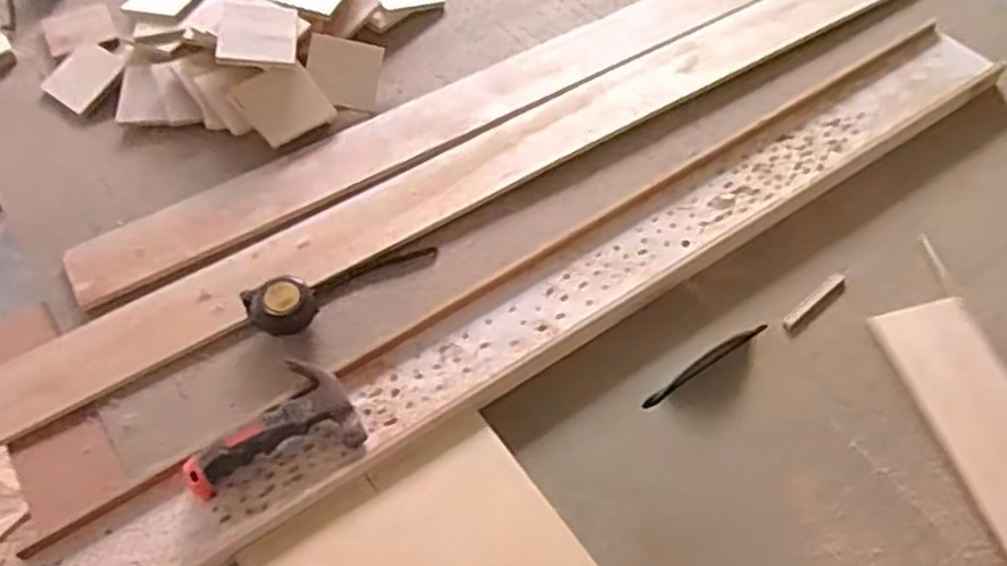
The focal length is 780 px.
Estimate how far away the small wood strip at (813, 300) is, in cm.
80.6
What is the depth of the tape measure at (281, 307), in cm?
81.2
